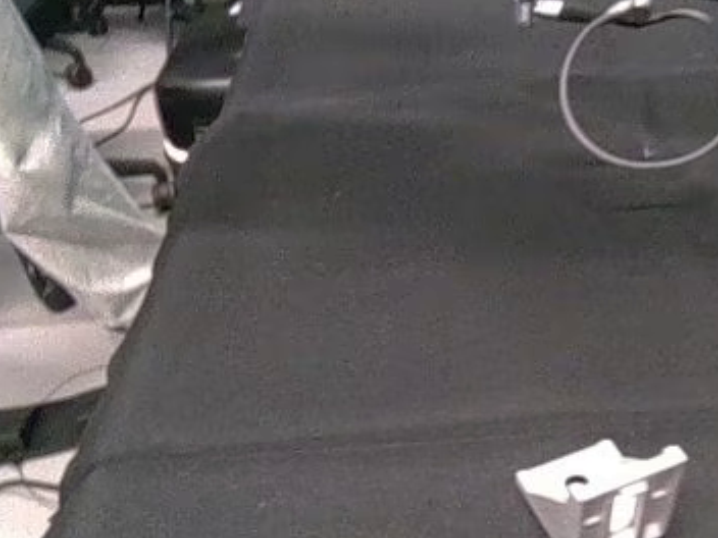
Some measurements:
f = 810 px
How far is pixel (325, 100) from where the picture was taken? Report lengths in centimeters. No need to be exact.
49 centimeters.
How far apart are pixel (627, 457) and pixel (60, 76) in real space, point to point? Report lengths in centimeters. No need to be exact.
223 centimeters.
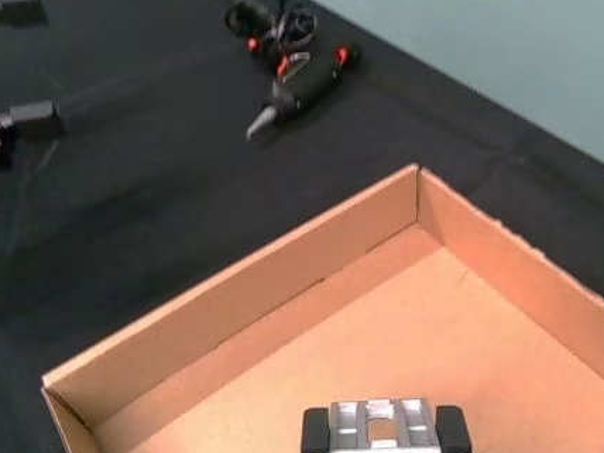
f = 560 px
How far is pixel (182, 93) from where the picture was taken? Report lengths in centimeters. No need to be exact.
44 centimeters.
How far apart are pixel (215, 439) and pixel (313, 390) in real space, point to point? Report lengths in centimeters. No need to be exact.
5 centimeters.
